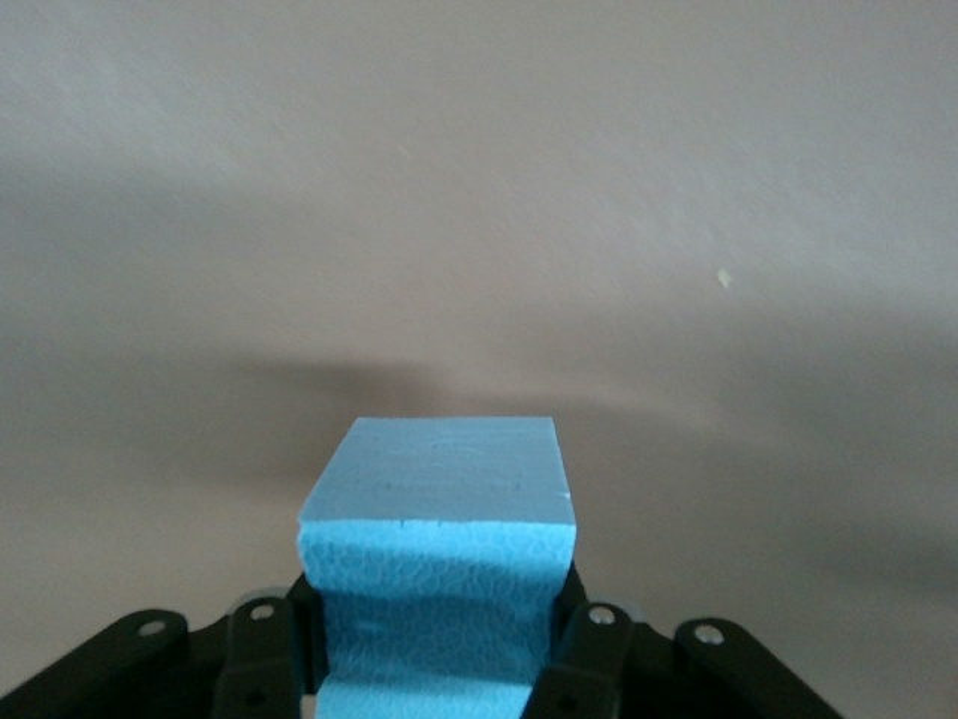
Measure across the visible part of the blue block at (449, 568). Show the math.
True span ≈ 5.8 cm
Opposite edges: (304, 568), (568, 568)
Apparent span = 568 - 304 = 264 px
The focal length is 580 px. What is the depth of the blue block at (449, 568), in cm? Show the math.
Distance from the camera = focal length · true span / apparent span = 580 · 5.8 / 264 = 12.7 cm
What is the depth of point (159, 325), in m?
0.241
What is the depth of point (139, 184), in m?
0.229
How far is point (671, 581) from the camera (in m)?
0.286
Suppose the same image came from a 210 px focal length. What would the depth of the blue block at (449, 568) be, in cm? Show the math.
Distance from the camera = focal length · true span / apparent span = 210 · 5.8 / 264 = 4.6 cm
